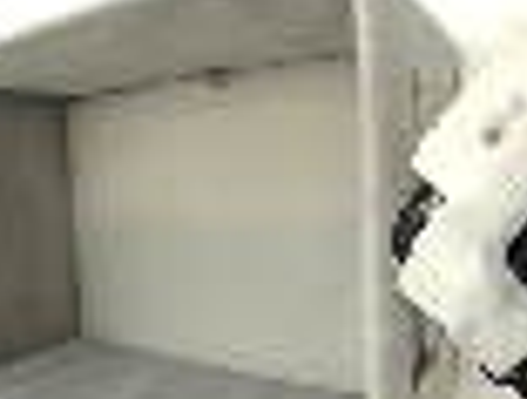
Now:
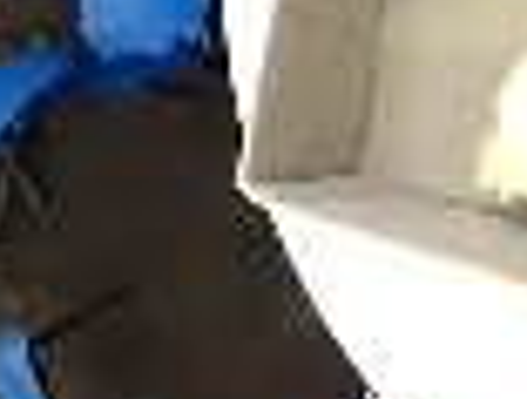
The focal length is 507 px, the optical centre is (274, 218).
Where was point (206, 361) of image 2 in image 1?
out of view
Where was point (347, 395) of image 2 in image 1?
out of view
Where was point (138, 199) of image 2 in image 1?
hidden
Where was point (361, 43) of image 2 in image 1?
[46, 222]
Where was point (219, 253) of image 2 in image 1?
hidden
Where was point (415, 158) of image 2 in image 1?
[118, 315]
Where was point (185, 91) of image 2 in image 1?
hidden
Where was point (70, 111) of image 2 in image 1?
out of view
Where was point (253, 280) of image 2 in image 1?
hidden
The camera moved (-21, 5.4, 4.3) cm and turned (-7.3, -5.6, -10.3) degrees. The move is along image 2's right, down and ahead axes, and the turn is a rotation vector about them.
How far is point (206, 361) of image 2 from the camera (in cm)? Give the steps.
Same point in image 1: out of view, so can't triangulate
Depth by eye ≈ 179.8 cm
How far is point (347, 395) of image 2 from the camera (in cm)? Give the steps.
Same point in image 1: out of view, so can't triangulate
Depth by eye ≈ 147.1 cm
